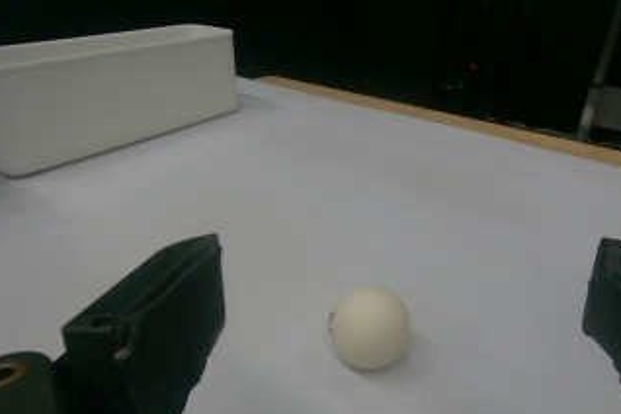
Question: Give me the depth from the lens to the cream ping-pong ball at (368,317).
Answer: I'd say 19.5cm.

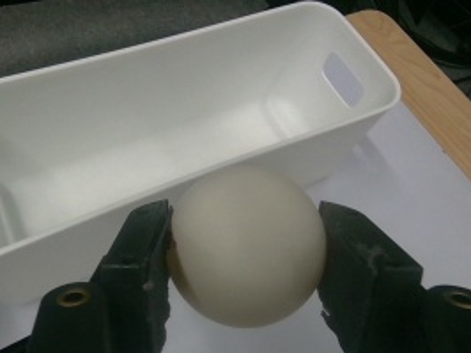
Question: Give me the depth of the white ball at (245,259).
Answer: I'd say 8.3cm.

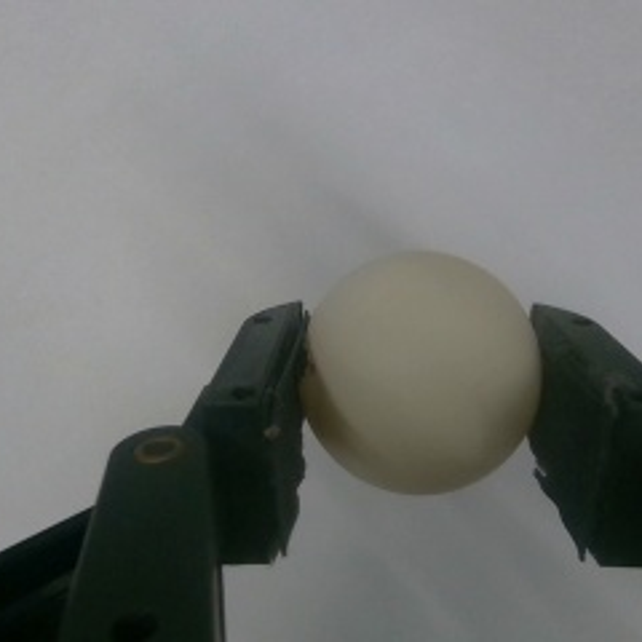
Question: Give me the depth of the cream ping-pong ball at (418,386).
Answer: I'd say 8.7cm.

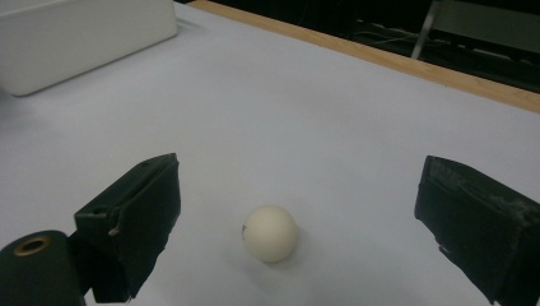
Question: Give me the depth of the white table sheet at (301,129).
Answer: I'd say 31.4cm.

